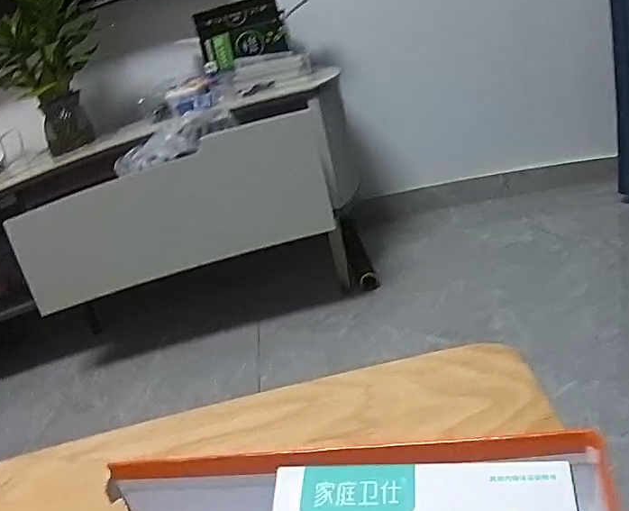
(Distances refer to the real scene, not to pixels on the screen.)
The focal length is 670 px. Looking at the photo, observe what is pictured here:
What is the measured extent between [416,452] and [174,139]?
100.3cm

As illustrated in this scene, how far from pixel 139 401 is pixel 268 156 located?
48.7 cm

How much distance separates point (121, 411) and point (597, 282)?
2.969 ft

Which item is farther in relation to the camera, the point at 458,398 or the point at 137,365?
the point at 137,365

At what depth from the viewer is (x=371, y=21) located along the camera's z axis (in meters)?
1.48

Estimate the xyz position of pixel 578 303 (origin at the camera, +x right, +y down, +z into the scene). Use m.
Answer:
(0.465, 0.073, 1.126)

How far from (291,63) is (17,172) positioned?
0.60 m

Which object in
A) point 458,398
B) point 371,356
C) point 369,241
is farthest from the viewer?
point 369,241

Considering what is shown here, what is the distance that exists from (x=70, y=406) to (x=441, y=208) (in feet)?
3.24

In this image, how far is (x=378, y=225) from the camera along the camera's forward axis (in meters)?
1.66

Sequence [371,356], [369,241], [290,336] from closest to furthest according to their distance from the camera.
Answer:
[371,356], [290,336], [369,241]

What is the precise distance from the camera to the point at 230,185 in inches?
45.83

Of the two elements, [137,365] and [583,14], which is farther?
[583,14]

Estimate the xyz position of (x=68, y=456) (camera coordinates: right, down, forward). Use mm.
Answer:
(-162, 119, 400)

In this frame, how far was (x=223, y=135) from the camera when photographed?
44.60 inches

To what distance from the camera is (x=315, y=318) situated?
1291 mm

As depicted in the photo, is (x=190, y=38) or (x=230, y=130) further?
(x=190, y=38)

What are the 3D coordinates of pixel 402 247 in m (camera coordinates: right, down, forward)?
(0.196, -0.019, 1.513)

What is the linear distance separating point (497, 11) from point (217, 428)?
136.3 cm

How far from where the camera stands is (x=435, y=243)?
4.885 feet

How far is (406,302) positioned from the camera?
1262mm

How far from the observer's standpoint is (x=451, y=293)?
4.111 feet

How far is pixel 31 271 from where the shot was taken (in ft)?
3.84
